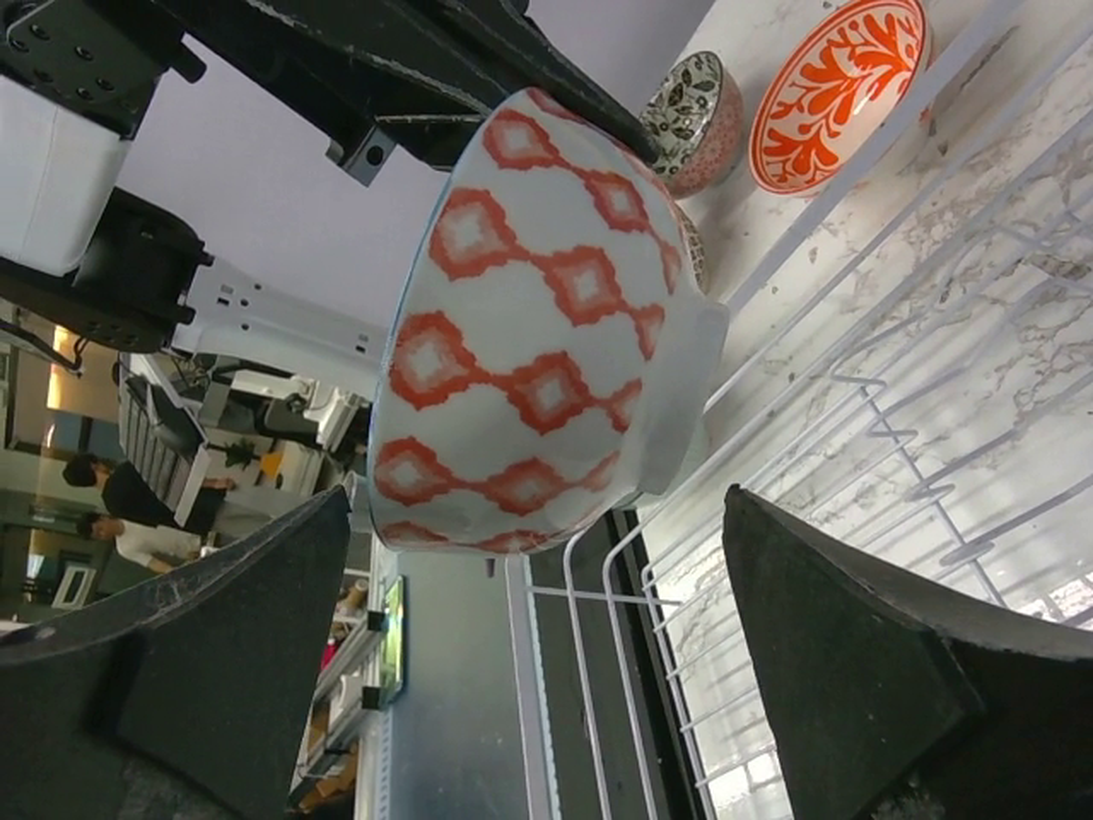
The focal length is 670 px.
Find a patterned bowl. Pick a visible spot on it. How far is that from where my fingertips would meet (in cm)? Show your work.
Where the fingertips would meet: pixel (534, 505), depth ≈ 14.9 cm
Patterned bowl: pixel (552, 354), depth ≈ 11.8 cm
Forward = object depth − fingertip depth = 11.8 − 14.9 = -3.1 cm
Right of the fingertips ≈ 0.4 cm
Down from the fingertips ≈ -3.1 cm
Distance = √(forward² + right² + down²) = √((-3.1)² + 0.4² + (-3.1)²) = 4.4 cm
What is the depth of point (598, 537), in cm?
54.7
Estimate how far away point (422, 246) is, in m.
0.11
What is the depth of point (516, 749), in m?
0.56
